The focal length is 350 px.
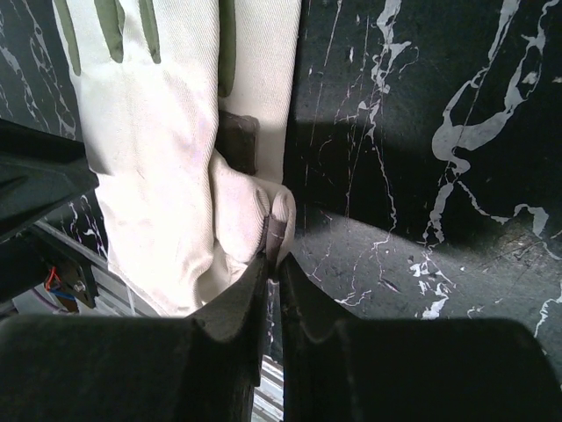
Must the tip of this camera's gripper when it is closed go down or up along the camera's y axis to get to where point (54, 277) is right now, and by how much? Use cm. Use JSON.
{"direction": "down", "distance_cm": 5.5}

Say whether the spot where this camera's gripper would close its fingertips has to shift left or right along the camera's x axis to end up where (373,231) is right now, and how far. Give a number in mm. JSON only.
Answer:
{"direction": "right", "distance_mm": 45}

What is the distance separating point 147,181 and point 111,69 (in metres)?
0.06

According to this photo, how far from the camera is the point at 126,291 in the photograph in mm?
343

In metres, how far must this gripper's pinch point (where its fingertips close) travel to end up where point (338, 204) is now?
0.04

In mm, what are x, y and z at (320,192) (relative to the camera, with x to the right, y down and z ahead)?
(19, -11, 166)

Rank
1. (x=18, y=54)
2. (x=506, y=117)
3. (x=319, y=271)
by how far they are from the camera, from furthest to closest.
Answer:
(x=18, y=54)
(x=319, y=271)
(x=506, y=117)

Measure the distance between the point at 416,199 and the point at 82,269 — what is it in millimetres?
352

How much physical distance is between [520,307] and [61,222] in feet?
1.33

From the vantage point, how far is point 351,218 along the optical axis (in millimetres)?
162

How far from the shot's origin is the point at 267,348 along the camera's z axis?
0.25 meters

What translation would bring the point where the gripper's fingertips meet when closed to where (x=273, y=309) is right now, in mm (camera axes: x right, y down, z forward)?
(-3, 42, 75)

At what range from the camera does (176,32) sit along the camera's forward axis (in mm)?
140

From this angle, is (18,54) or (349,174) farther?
(18,54)

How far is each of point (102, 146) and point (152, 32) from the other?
93 millimetres

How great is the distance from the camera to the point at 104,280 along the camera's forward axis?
36.3 centimetres

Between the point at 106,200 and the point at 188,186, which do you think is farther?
the point at 106,200

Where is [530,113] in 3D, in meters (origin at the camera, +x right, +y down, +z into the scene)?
(0.080, -0.032, 0.109)

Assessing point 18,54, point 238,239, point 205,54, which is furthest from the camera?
point 18,54

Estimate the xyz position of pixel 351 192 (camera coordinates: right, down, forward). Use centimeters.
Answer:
(3.2, -1.0, 15.7)

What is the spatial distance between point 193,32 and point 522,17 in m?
0.11

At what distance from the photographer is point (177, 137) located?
0.17 m

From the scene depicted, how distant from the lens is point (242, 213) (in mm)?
153

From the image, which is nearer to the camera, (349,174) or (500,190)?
(500,190)

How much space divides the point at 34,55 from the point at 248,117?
0.702ft

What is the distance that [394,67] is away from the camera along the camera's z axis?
126mm

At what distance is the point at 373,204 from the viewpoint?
153 millimetres
